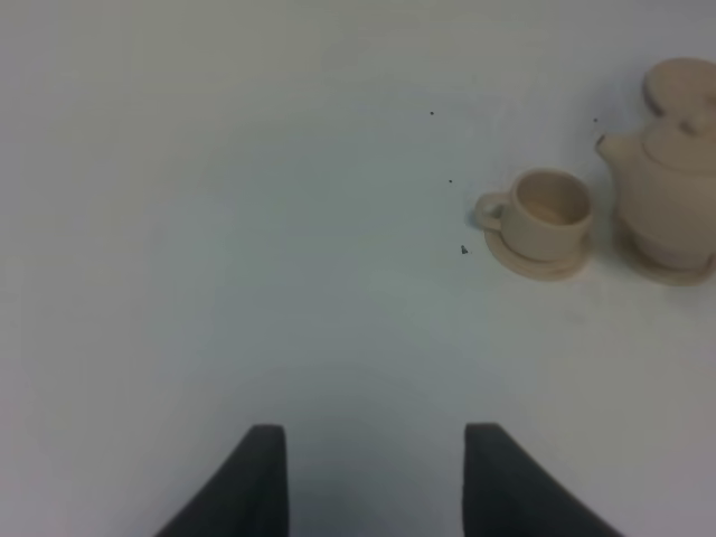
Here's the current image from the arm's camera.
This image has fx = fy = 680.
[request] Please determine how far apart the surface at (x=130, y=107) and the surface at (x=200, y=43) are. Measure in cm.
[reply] Best guess: 10.3 cm.
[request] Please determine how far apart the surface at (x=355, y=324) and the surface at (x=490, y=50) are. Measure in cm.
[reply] Best guess: 33.7 cm.
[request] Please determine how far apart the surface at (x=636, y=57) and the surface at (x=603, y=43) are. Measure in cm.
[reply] Best guess: 3.3 cm.
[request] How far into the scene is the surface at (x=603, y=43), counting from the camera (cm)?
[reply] Maybe 65.3 cm.
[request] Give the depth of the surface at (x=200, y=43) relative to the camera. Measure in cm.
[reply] 60.2 cm or so.
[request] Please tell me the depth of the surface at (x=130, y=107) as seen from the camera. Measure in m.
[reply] Maybe 0.541 m.
